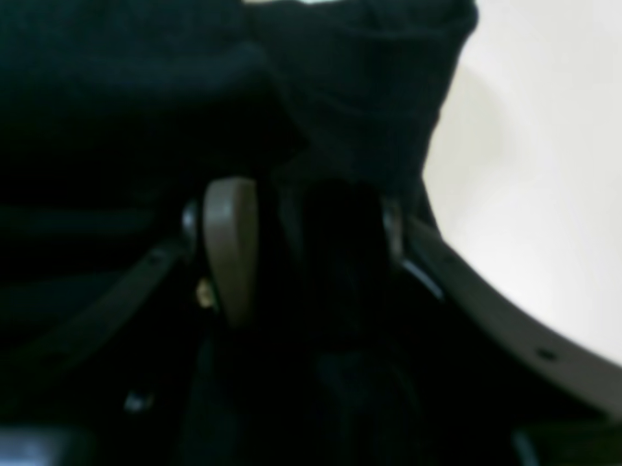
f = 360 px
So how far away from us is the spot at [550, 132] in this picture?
4.9 inches
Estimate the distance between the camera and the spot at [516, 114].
5.0 inches
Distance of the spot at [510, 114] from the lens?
5.0 inches
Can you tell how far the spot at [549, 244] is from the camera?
4.8 inches
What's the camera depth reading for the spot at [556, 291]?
4.7 inches
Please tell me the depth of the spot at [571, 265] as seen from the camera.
4.8 inches
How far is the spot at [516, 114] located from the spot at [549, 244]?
1.8 inches
